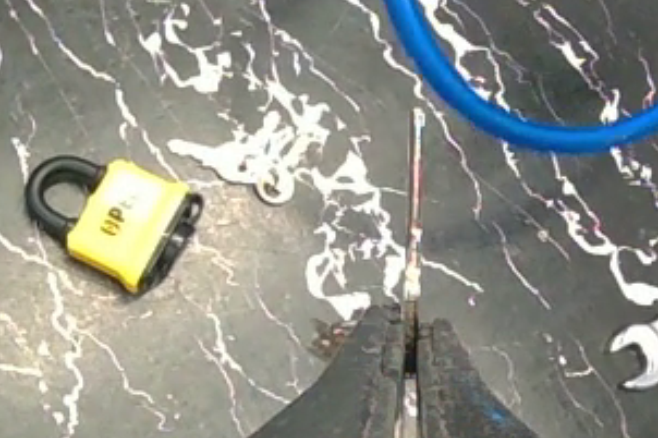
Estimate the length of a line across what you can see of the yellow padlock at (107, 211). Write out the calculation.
Real size ~ 4.5 cm
Endpoints: (78, 260), (134, 167)
Size in the image = sqrt((134 - 78)**2 + (260 - 167)**2) = 109 px
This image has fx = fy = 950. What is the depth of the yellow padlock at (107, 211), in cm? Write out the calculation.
Depth = focal length * real size / size in the image = 950 * 4.5 / 109 = 39.2 cm
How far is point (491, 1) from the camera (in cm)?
52.3
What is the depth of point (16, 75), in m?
0.417
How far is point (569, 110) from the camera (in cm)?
52.6
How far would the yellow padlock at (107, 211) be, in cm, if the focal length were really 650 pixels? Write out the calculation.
Depth = focal length * real size / size in the image = 650 * 4.5 / 109 = 26.8 cm
